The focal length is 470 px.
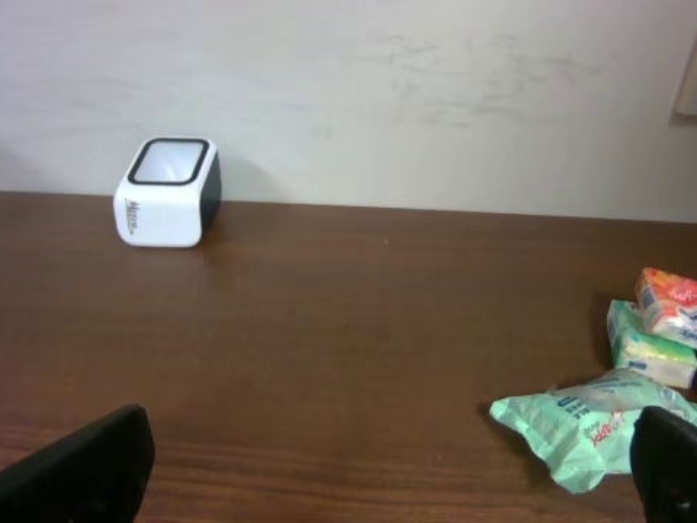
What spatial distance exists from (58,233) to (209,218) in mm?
168

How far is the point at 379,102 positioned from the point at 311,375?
1.151ft

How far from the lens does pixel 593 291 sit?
0.45 meters

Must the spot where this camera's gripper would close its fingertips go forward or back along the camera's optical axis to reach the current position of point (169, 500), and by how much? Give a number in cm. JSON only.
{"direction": "forward", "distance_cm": 17.4}

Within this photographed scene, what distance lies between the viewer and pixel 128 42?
22.00 inches

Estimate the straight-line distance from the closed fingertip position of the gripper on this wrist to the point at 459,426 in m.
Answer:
0.23

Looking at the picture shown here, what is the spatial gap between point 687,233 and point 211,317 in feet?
1.87

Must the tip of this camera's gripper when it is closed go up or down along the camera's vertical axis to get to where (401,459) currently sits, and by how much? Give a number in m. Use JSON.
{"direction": "down", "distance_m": 0.087}

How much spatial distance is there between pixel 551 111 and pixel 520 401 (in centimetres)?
39.2

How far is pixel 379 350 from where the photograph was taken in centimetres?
37.6

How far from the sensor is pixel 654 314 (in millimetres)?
345

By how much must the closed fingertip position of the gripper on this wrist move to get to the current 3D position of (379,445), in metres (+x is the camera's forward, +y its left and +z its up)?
(0.202, -0.013, -0.081)

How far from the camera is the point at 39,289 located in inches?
17.89

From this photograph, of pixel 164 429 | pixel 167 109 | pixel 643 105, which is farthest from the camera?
pixel 167 109

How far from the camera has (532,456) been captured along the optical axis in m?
0.29

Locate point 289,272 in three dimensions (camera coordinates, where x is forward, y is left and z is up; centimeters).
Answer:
(48.1, 5.8, -1.1)

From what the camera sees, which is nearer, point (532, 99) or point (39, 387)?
point (39, 387)

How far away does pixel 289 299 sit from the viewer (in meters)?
0.44

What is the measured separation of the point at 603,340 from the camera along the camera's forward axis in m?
0.38

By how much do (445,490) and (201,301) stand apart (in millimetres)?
271

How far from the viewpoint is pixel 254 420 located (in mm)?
317

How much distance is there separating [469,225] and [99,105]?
479 millimetres

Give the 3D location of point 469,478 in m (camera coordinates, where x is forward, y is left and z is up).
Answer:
(0.274, -0.072, -0.129)

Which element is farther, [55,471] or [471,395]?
[471,395]

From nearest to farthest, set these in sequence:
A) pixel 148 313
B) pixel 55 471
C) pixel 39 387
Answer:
pixel 55 471, pixel 39 387, pixel 148 313

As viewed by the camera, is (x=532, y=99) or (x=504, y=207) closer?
(x=532, y=99)

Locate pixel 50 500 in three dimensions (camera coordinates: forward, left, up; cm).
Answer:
(7.2, 4.4, -3.5)
